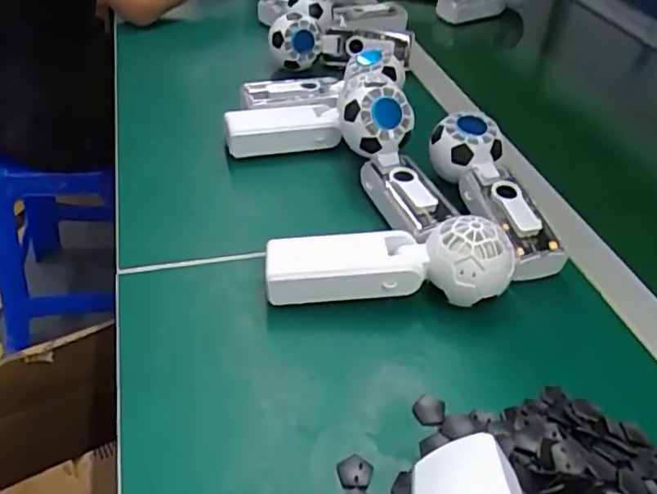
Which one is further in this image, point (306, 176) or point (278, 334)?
point (306, 176)

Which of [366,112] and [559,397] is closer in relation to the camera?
[559,397]

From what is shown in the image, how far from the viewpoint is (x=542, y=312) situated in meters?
0.451

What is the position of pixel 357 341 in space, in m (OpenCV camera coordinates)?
(0.019, 0.063, 0.406)

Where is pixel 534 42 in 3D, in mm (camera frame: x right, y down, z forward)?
(646, -641, 1901)

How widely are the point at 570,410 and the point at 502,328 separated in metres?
0.085

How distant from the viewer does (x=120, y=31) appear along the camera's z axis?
0.799m

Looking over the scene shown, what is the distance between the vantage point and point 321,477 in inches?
12.98

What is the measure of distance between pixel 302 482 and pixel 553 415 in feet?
0.505

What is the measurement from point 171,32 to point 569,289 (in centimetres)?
61.2

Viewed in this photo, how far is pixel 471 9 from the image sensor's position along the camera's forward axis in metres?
0.945

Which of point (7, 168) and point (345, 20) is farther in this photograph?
point (7, 168)

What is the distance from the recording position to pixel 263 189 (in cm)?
58.3

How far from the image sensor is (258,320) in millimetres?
422

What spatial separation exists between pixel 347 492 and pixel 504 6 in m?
0.867

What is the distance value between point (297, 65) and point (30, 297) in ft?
2.916

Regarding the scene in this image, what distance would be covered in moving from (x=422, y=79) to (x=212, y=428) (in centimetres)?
57.4

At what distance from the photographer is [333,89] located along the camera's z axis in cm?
63.1

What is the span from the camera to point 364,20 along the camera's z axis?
32.49 inches

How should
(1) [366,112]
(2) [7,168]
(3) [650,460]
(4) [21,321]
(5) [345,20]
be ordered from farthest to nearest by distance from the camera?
(4) [21,321]
(2) [7,168]
(5) [345,20]
(1) [366,112]
(3) [650,460]

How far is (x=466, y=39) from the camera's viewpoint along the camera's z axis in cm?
91.0

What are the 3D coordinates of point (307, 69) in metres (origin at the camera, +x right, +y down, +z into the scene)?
(-0.025, -0.211, 0.721)

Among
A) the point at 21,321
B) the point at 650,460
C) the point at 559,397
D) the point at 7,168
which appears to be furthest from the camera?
the point at 21,321
